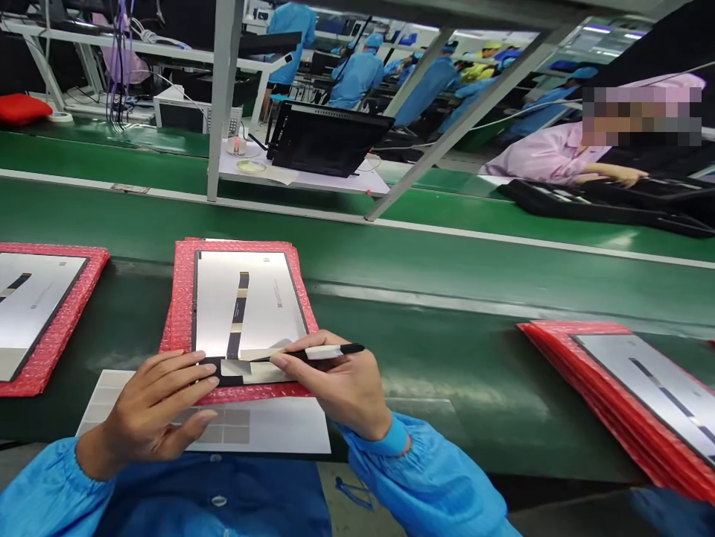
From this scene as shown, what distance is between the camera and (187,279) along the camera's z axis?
27.2 centimetres

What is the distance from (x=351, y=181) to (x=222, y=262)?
0.538 meters

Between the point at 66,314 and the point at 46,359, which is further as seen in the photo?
the point at 66,314

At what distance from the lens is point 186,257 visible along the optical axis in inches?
11.45

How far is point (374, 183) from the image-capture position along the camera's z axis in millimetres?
768

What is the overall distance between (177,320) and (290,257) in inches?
8.66

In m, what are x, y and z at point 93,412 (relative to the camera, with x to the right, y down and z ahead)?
(-0.306, 0.249, 0.193)

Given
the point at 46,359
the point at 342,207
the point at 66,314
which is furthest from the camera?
the point at 342,207

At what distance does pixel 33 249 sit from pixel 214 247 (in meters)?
0.327

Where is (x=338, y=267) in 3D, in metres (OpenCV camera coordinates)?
(-0.046, -0.003, 0.689)

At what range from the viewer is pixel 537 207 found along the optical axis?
139.5 cm

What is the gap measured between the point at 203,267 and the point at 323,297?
0.272 meters

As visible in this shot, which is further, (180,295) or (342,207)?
(342,207)

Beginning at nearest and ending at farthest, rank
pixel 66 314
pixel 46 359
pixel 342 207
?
1. pixel 46 359
2. pixel 66 314
3. pixel 342 207

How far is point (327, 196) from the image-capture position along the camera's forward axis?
86.7 cm

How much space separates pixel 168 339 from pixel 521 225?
157.2 centimetres

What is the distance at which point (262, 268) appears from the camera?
34.7 centimetres

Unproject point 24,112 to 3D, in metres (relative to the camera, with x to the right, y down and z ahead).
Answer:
(-0.983, -0.682, 0.351)

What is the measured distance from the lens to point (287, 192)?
2.610 ft

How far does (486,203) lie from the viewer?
1463 millimetres

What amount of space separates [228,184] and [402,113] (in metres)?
3.775

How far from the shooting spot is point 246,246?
359mm
